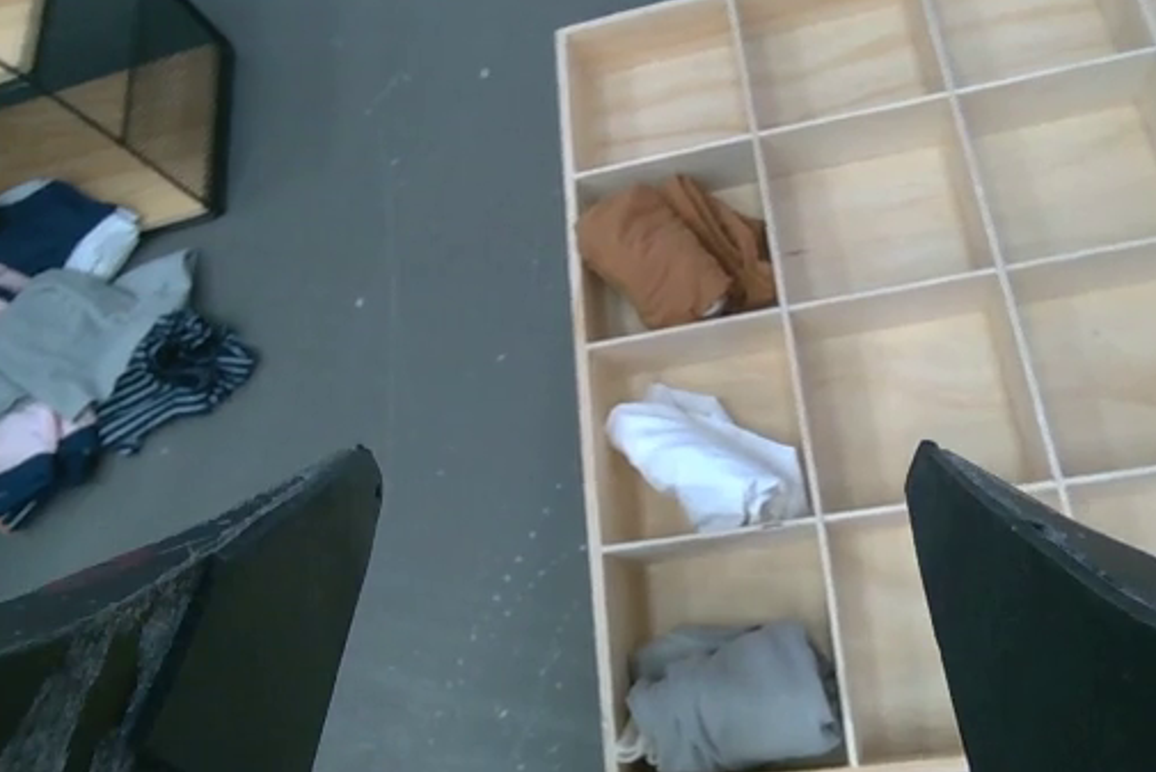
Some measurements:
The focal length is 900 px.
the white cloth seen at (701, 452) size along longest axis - 114 millimeters.
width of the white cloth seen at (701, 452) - 54 millimeters.
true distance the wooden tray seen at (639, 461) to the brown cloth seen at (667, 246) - 115 millimeters.
